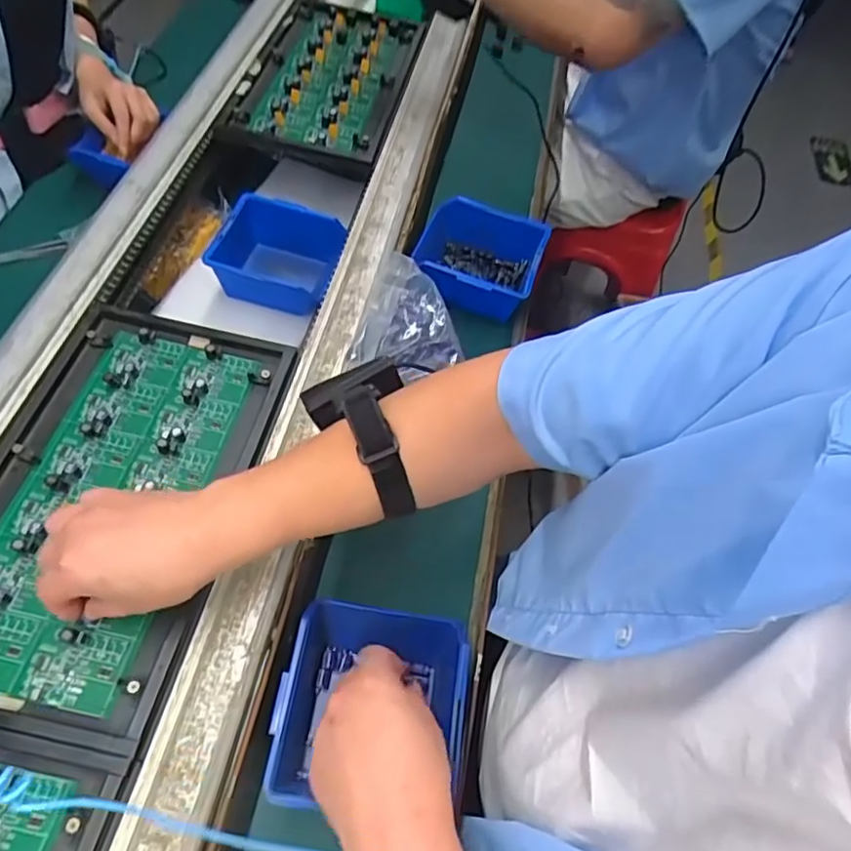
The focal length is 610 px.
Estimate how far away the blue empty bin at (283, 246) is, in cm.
70.1
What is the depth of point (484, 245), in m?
0.640
